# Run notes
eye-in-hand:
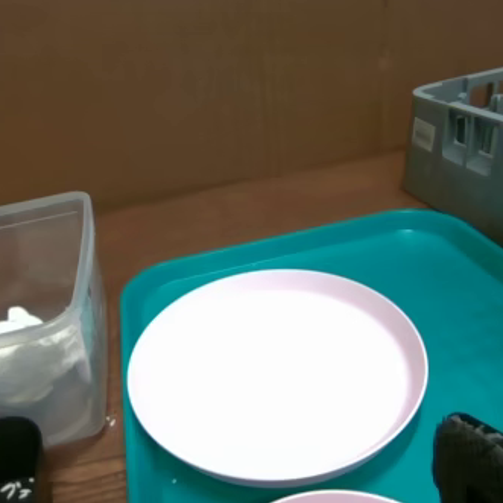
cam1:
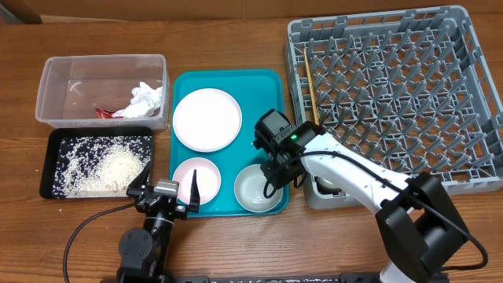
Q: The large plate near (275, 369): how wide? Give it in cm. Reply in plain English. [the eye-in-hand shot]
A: The large plate near (275, 369) has a width of 18.1 centimetres.
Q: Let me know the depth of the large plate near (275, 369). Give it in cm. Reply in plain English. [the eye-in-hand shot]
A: The depth of the large plate near (275, 369) is 32.8 centimetres.
